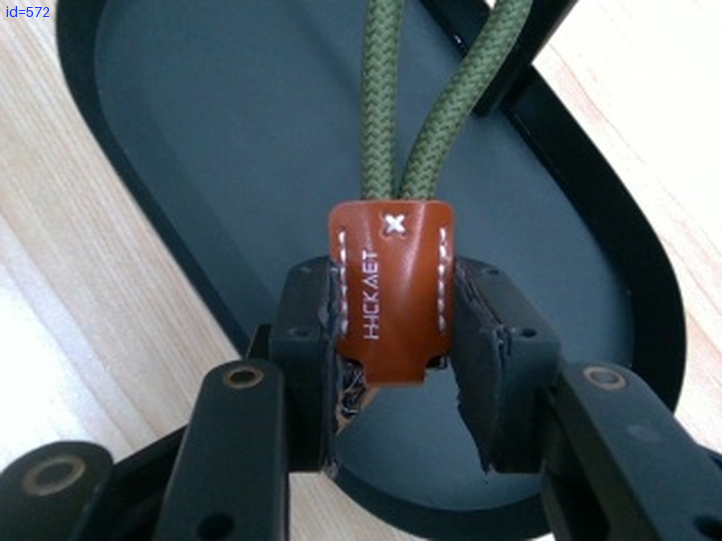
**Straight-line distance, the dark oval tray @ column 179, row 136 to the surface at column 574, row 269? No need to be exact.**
18 cm

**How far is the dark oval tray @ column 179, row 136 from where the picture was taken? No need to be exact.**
21 cm

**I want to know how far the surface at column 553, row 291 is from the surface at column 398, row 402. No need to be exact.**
8 cm

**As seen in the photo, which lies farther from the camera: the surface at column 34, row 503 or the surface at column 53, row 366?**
the surface at column 53, row 366

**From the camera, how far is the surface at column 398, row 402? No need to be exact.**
20 cm

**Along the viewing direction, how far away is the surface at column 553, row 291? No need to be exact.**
21 cm

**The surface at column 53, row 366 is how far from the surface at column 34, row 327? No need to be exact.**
2 cm

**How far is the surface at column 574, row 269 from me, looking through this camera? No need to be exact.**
21 cm

